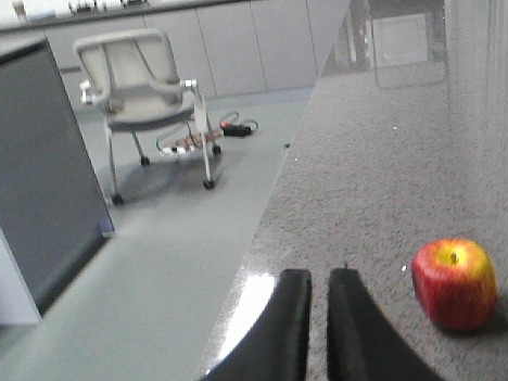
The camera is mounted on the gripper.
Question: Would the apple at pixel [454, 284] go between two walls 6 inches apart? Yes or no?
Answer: Yes

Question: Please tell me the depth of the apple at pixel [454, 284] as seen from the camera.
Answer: Somewhere near 16.9 inches.

